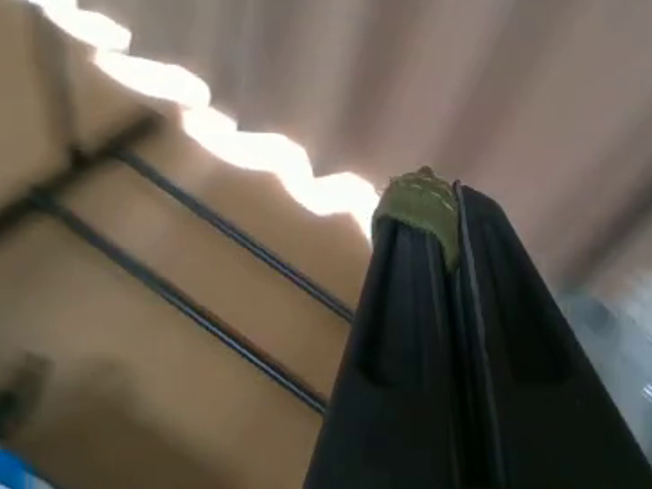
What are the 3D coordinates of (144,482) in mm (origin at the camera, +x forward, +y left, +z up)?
(790, 229, -305)

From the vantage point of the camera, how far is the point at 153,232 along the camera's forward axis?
0.98 metres

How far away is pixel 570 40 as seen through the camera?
0.72 metres

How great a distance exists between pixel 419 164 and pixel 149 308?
49.1 cm

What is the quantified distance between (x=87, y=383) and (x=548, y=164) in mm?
741

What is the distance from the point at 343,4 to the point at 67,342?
24.26 inches

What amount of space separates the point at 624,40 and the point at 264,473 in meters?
0.74

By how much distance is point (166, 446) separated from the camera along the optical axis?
2.681ft

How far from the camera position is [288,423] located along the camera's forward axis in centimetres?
85.9

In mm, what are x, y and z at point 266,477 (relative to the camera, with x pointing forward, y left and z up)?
(818, 77, -316)

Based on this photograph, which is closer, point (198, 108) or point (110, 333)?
point (110, 333)

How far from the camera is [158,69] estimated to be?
3.639 feet

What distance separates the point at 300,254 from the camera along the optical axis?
1.01m

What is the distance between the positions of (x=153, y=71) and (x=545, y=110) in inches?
27.90

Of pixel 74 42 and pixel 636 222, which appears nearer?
pixel 636 222

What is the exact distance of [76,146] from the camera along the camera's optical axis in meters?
1.03

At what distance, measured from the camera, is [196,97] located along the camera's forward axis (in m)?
1.12

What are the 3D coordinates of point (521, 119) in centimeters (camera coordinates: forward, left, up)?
(84.5, -29.3, 18.6)

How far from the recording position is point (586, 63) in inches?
29.12

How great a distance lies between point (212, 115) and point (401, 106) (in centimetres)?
37.9
